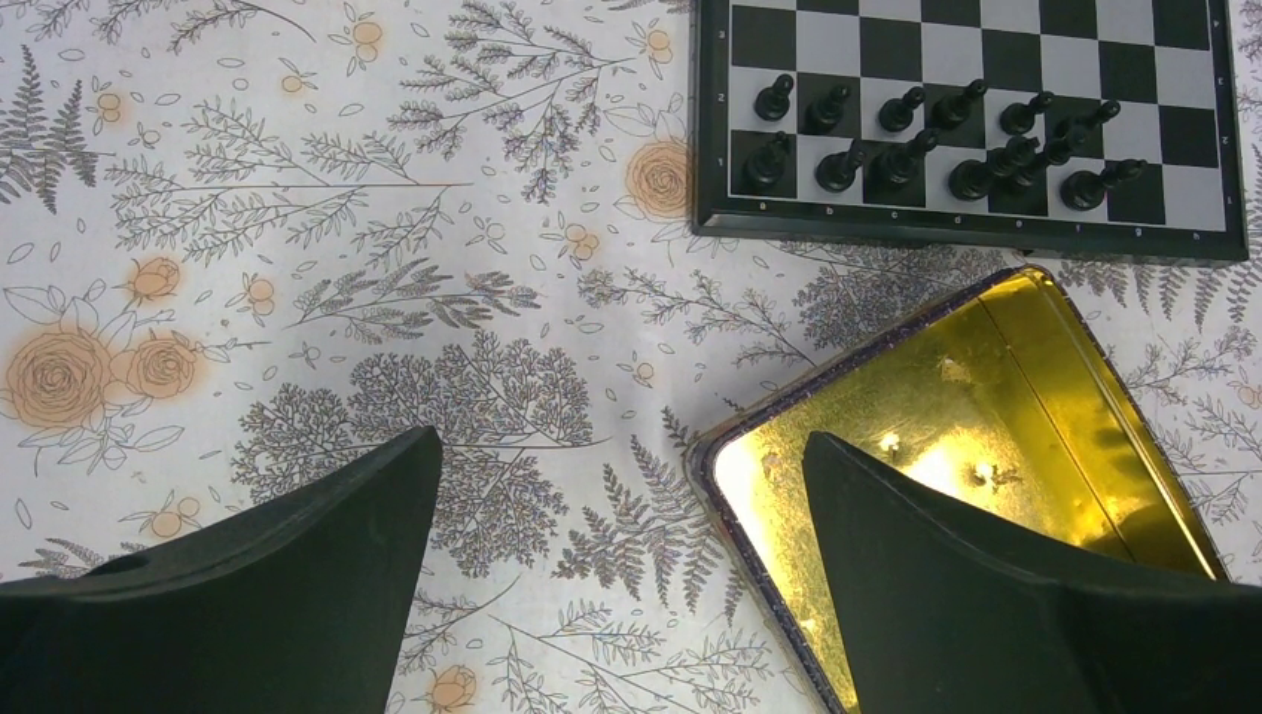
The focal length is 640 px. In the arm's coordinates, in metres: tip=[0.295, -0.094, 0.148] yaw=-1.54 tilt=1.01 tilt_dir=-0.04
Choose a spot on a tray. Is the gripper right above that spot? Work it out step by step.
Tray: pixel (979, 394)
Spot straight below the gripper: (595, 447)
Error right in the image ≈ 0.186 m
Error up in the image ≈ 0.025 m
Image right, in the arm's axes = (cos(yaw), sin(yaw)) = (cos(-1.54), sin(-1.54)) = (0.031, -1.000)
Image up, in the arm's axes = (-sin(yaw), cos(yaw)) = (1.000, 0.031)
Move = error right * image right + error up * image up = 0.186 * (0.031, -1.000) + 0.025 * (1.000, 0.031) = (0.031, -0.185) m
Goal = tip + move = (0.295, -0.094) + (0.031, -0.185) = (0.326, -0.279) m
Distance to move = sqrt(0.031^2 + (-0.185)^2) = 0.188 m
Lined up (within 0.02 m)? 0.188 >= 0.02, so no
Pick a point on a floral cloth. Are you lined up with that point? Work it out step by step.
Floral cloth: pixel (353, 244)
Spot straight below the gripper: (595, 447)
Error right in the image ≈ -0.111 m
Error up in the image ≈ 0.090 m
Image right, in the arm's axes = (cos(yaw), sin(yaw)) = (cos(-1.54), sin(-1.54)) = (0.031, -1.000)
Image up, in the arm's axes = (-sin(yaw), cos(yaw)) = (1.000, 0.031)
Move = error right * image right + error up * image up = -0.111 * (0.031, -1.000) + 0.090 * (1.000, 0.031) = (0.087, 0.114) m
Goal = tip + move = (0.295, -0.094) + (0.087, 0.114) = (0.382, 0.020) m
Distance to move = sqrt(0.087^2 + 0.114^2) = 0.143 m
Lined up (within 0.02 m)? 0.143 >= 0.02, so no
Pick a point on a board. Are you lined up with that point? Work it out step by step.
Board: pixel (1137, 52)
Spot straight below the gripper: (595, 447)
Error right in the image ≈ 0.273 m
Error up in the image ≈ 0.201 m
Image right, in the arm's axes = (cos(yaw), sin(yaw)) = (cos(-1.54), sin(-1.54)) = (0.031, -1.000)
Image up, in the arm's axes = (-sin(yaw), cos(yaw)) = (1.000, 0.031)
Move = error right * image right + error up * image up = 0.273 * (0.031, -1.000) + 0.201 * (1.000, 0.031) = (0.209, -0.267) m
Goal = tip + move = (0.295, -0.094) + (0.209, -0.267) = (0.504, -0.361) m
Distance to move = sqrt(0.209^2 + (-0.267)^2) = 0.339 m
Lined up (within 0.02 m)? 0.339 >= 0.02, so no
